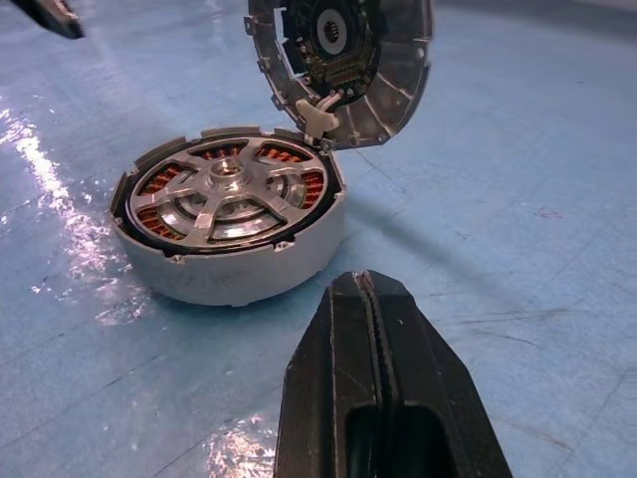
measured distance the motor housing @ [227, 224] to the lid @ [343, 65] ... 8.1 cm.
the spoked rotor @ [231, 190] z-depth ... 16.3 cm.
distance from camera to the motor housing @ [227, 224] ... 15.3 cm.
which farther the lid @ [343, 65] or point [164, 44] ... Point [164, 44].
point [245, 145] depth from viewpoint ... 20.0 cm.
